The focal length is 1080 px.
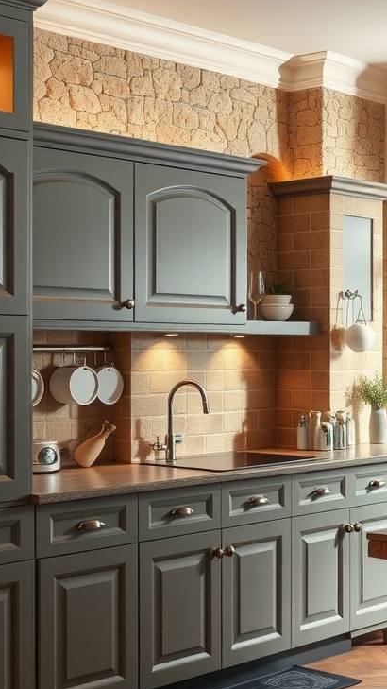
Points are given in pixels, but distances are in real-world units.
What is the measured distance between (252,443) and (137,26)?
7.35ft

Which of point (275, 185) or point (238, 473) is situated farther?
point (275, 185)

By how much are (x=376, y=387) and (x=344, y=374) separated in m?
0.20

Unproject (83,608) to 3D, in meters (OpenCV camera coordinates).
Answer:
(-0.41, 0.99, 4.04)

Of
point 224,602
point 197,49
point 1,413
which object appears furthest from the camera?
point 197,49

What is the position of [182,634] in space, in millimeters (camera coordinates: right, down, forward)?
(-44, 1184, 4401)

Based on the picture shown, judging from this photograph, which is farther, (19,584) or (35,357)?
(35,357)

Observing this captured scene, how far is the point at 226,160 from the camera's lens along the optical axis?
5.20m

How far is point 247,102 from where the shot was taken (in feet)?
19.1

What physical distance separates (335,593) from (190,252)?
69.7 inches

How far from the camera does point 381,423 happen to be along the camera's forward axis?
5926 millimetres

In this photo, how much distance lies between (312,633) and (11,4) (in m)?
3.06

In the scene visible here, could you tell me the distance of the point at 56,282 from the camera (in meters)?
4.40

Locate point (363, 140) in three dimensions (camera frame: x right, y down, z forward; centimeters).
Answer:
(101, -120, 637)

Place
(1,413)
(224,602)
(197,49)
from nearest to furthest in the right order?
(1,413)
(224,602)
(197,49)

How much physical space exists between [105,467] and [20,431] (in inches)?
41.8

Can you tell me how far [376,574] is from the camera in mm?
5402

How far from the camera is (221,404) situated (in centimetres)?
566

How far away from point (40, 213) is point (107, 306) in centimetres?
51

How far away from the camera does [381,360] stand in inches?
247

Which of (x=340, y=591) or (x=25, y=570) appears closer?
(x=25, y=570)

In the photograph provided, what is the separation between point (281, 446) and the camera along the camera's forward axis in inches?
235

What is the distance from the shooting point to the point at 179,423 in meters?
5.36
